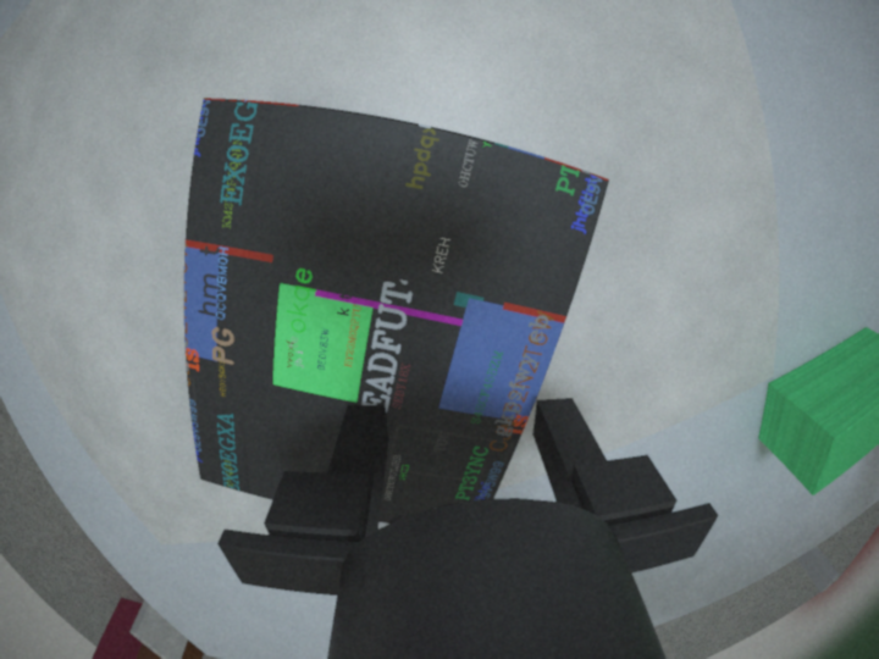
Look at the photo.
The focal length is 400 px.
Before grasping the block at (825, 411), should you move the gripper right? yes
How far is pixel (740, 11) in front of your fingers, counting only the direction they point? about 4.0 cm
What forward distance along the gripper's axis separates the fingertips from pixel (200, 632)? about 3.1 cm
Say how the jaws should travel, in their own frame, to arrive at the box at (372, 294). 2.9 cm to the left, 4.6 cm up, 0.4 cm forward
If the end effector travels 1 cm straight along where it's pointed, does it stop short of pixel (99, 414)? yes
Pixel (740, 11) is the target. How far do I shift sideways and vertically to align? 14.0 cm to the right, 18.6 cm up
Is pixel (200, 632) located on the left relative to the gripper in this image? yes
